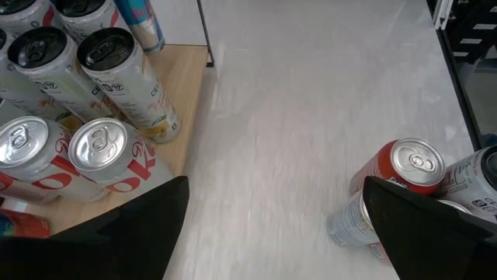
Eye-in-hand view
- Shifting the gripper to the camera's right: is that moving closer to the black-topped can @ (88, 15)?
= no
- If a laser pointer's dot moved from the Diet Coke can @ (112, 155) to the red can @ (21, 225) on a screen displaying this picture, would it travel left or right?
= left
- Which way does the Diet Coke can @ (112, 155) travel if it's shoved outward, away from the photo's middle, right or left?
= left
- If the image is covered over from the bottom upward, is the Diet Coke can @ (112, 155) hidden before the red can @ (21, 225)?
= no
